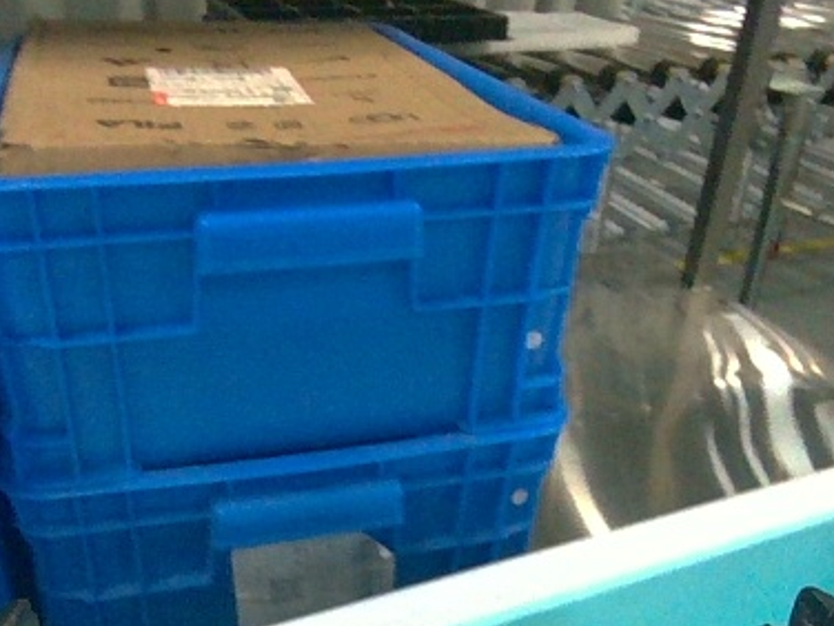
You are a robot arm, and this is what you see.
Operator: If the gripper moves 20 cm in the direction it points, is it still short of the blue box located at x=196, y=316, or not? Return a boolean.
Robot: True
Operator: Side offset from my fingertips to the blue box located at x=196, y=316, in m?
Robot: To line the gripper up with the blue box located at x=196, y=316, it needs to move 0.073 m left.
